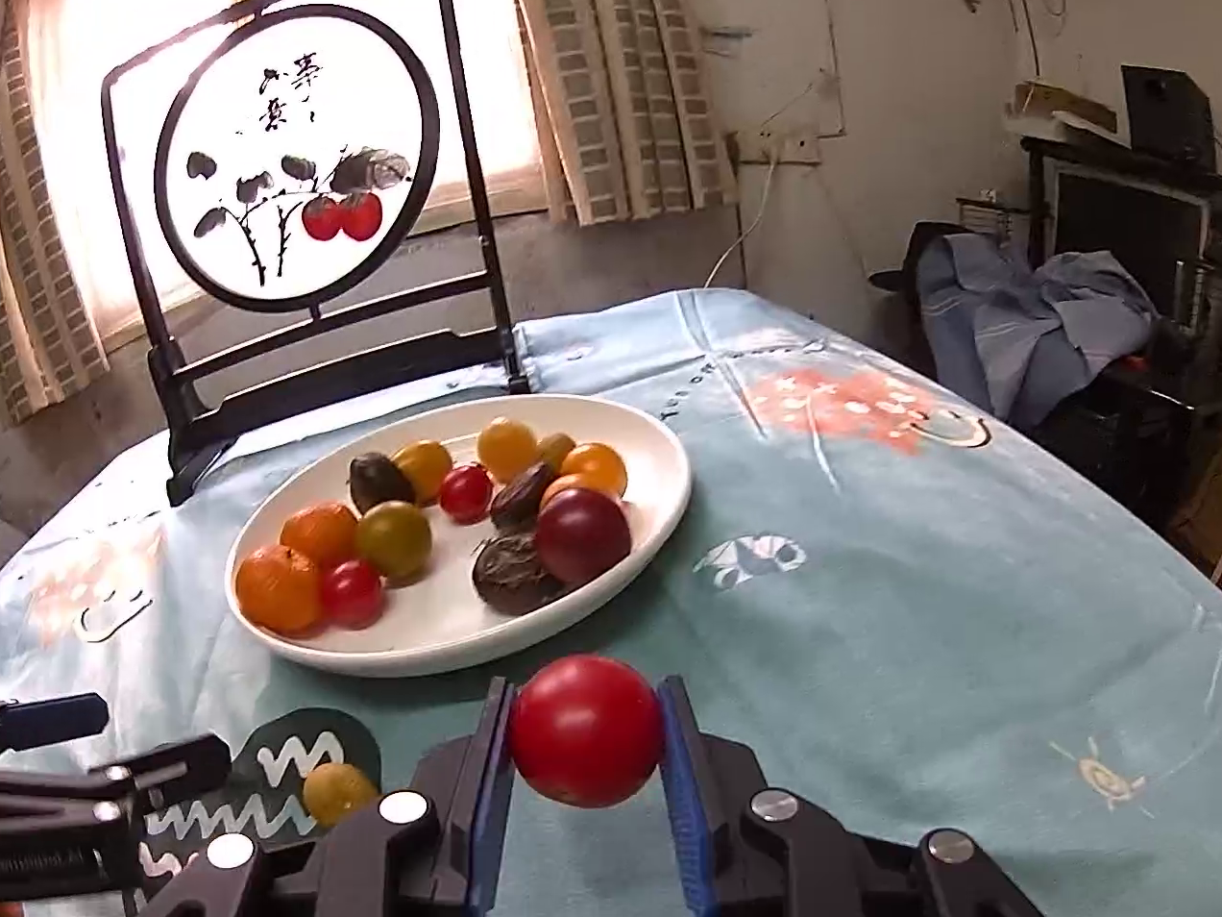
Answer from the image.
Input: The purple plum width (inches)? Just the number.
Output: 1.5
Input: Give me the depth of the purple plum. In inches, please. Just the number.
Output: 9.0
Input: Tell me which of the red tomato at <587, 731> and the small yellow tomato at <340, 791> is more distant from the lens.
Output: small yellow tomato
